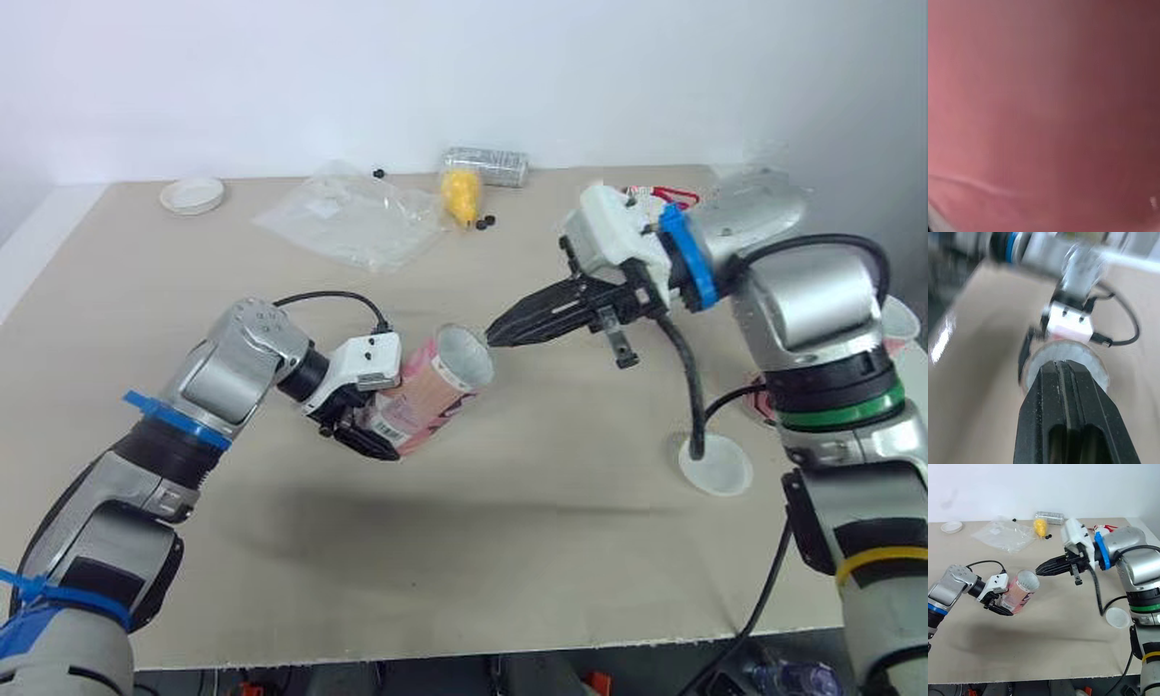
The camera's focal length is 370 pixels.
The estimated depth of the tube at [1077, 110] from the camera is 5.3 centimeters.
Seen from the camera, point [963, 140] lies at a depth of 5.4 centimeters.
As the crow flies, the tube at [1077, 110] to point [1153, 22] is 2.2 centimeters.
